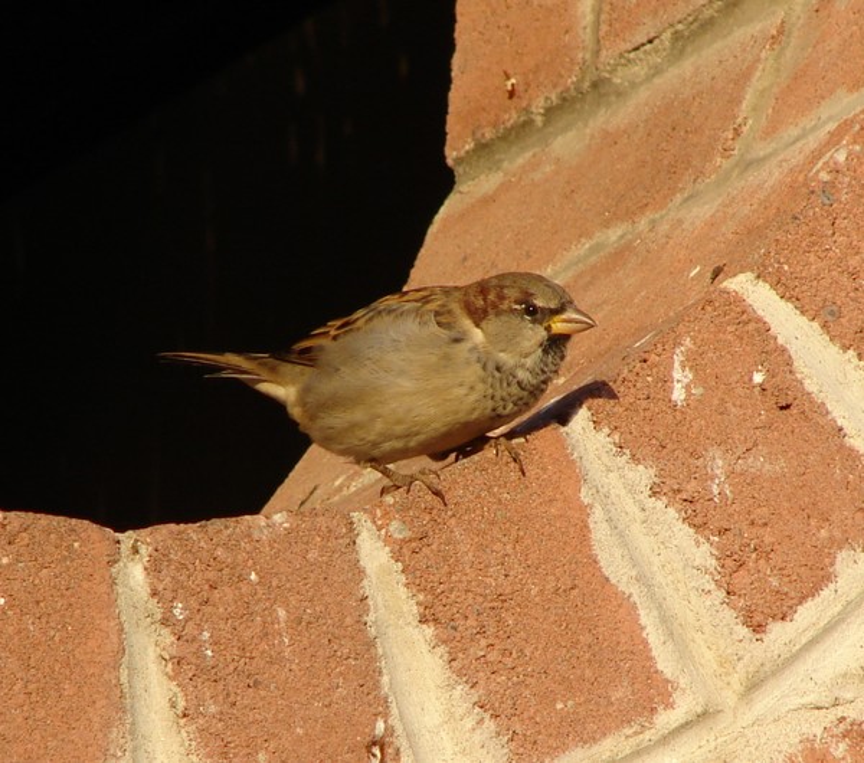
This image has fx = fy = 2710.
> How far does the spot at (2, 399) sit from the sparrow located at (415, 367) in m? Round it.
0.4
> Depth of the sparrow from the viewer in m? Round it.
0.9
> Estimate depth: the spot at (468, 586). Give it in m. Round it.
0.6
